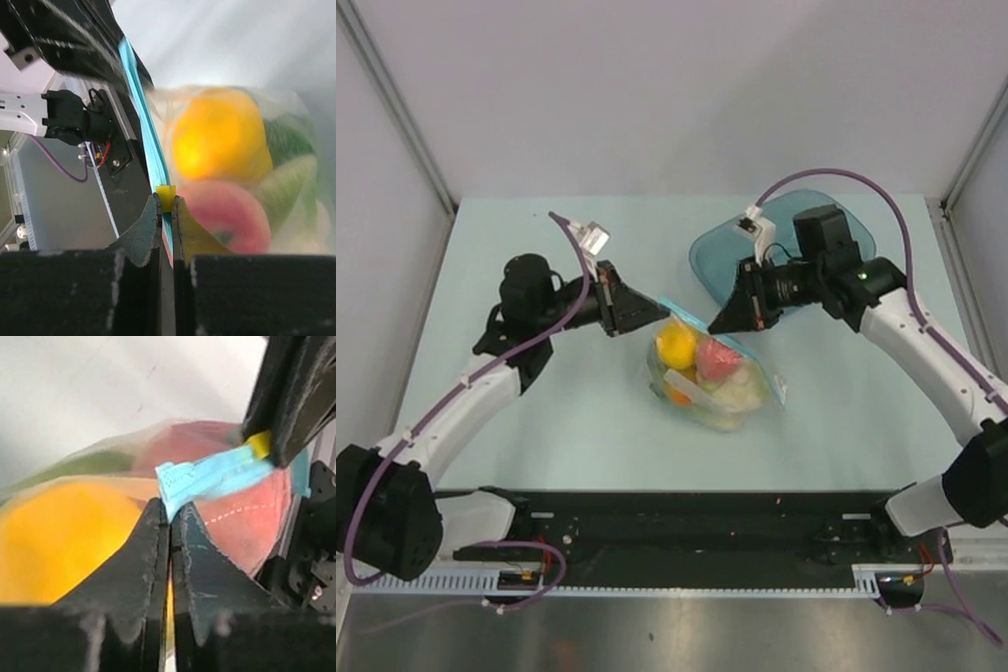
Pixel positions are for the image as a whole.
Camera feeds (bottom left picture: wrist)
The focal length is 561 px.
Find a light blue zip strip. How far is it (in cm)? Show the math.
Pixel: (215, 478)
Opposite edges: (207, 457), (222, 497)
Apparent size = sqrt((222 - 207)**2 + (497 - 457)**2) = 43 px
Real size ~ 1.5 cm
Depth = focal length * real size / apparent size = 561 * 1.5 / 43 = 19.6 cm
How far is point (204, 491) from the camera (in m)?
0.18
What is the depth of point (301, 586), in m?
0.56
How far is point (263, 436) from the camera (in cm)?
19.8
